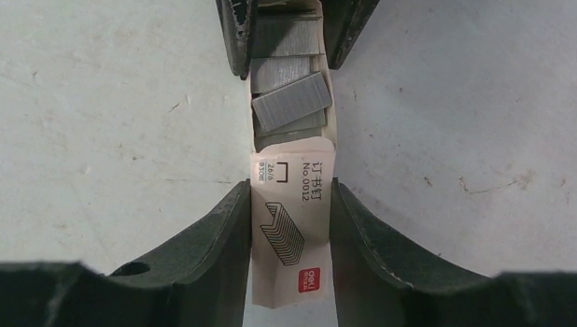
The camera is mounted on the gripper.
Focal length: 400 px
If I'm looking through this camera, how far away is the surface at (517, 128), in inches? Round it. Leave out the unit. 7
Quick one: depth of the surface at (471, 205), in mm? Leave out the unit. 182
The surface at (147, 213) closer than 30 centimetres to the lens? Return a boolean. True
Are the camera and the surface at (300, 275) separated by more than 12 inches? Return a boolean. False
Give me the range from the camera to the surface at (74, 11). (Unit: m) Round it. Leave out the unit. 0.13
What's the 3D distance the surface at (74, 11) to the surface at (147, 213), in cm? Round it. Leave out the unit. 7
